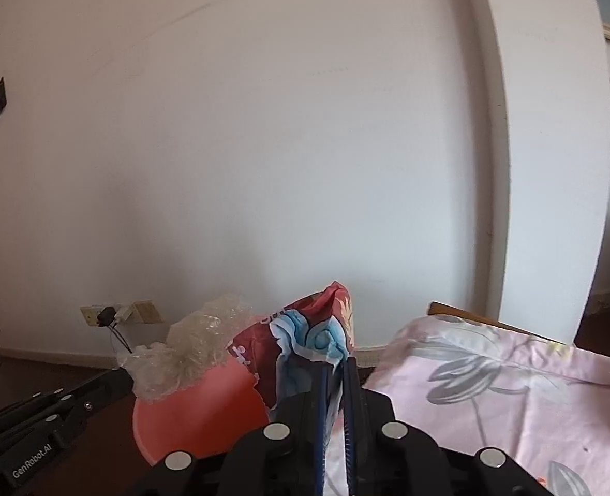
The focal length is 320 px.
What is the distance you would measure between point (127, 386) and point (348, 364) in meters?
0.146

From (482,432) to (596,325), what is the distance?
40.25 inches

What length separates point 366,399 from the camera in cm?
8.9

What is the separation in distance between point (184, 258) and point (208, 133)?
0.346m

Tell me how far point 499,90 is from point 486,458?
0.619 meters

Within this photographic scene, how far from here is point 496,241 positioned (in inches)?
24.87

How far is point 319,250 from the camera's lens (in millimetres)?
768

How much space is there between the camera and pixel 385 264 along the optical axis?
29.80 inches

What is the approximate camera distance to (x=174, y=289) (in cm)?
89.3

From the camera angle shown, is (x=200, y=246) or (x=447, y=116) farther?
(x=200, y=246)

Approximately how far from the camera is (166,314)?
94.8 centimetres

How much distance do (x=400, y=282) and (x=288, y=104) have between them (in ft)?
1.642

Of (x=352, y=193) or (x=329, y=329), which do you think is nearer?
(x=329, y=329)

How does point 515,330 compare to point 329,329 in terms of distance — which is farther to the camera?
point 515,330

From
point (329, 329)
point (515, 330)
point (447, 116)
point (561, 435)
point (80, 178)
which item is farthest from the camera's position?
point (80, 178)

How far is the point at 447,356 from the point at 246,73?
640 millimetres

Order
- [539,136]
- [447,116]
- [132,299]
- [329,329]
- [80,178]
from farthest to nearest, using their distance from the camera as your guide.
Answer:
[132,299]
[80,178]
[447,116]
[539,136]
[329,329]

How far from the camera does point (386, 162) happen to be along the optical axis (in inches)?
25.49

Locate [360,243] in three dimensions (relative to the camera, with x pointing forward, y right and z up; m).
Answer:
(0.742, 0.130, 0.012)

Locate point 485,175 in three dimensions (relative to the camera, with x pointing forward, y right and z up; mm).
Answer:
(611, 392, 172)

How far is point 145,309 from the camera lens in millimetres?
955

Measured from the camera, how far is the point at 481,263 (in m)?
0.708

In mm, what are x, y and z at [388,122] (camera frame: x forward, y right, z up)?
(607, 166, 263)
